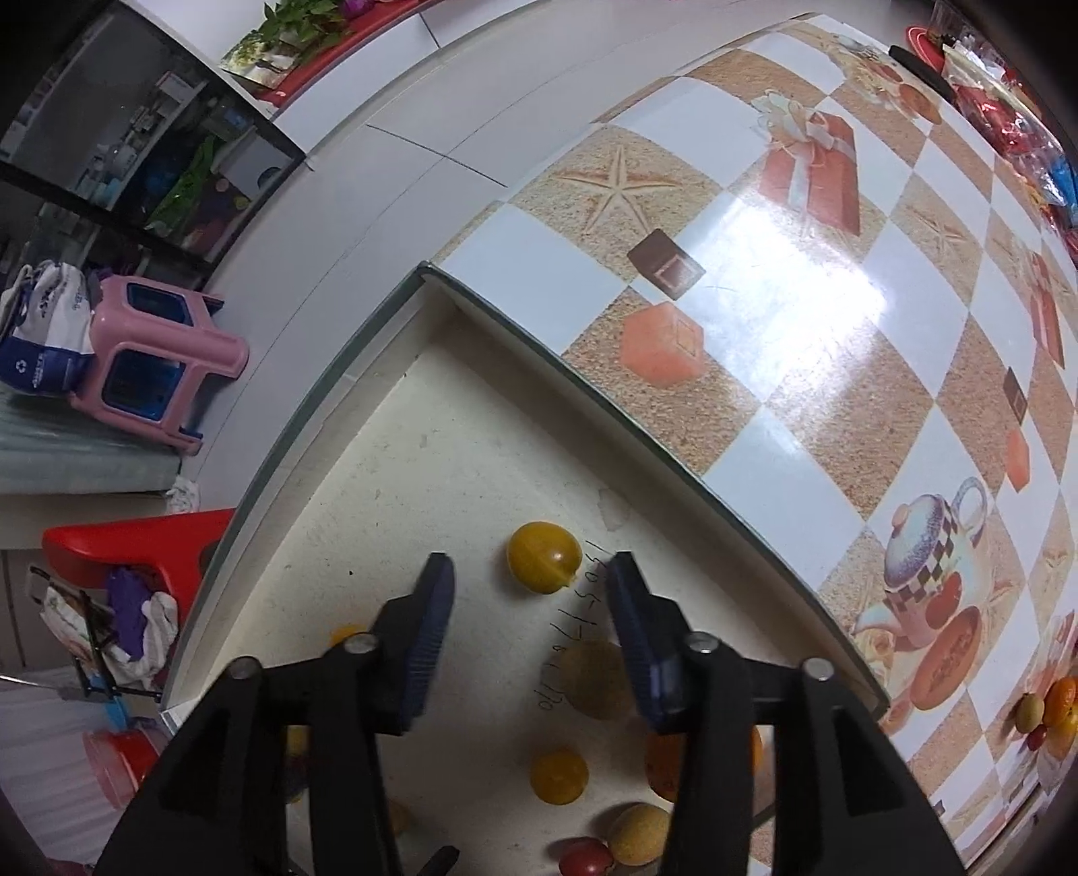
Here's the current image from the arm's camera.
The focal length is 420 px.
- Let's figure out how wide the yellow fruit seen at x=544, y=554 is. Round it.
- ~0.02 m
